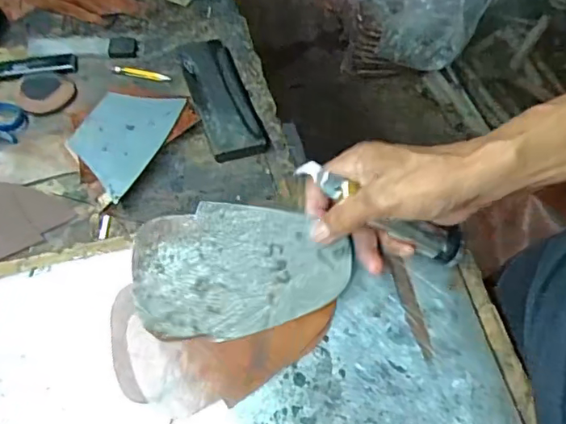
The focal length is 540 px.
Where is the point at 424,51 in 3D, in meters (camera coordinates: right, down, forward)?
(0.405, -0.459, 1.537)

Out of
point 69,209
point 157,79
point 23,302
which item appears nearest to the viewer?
point 23,302

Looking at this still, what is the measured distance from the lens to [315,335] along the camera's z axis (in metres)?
0.412

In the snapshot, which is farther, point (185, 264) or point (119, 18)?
point (119, 18)

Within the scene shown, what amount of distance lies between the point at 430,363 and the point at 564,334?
0.309 ft

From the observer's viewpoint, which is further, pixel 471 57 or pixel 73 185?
pixel 471 57

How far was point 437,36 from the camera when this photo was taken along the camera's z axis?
4.970ft

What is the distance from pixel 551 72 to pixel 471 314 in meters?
1.465

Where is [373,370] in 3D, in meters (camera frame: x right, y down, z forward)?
(0.068, 0.119, 0.401)

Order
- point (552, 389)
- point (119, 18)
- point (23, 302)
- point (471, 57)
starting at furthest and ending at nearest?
point (471, 57) > point (119, 18) > point (23, 302) > point (552, 389)

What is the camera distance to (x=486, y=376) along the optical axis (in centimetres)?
39.7

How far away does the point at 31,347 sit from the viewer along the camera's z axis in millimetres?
404

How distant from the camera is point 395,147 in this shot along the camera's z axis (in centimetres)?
37.5

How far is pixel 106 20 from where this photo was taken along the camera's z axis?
62.5 centimetres

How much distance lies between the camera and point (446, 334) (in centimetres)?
41.3

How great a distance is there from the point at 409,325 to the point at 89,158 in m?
0.314

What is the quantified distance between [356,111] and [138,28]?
1.137 m

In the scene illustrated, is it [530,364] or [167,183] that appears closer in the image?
[530,364]

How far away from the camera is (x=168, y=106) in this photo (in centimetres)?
52.3

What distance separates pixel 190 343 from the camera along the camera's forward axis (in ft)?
1.328

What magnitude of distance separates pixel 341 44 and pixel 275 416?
1.728 metres

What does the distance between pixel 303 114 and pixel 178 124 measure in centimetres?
114.4

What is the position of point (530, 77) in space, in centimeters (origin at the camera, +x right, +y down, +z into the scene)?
(76.6, -41.7, 166.1)
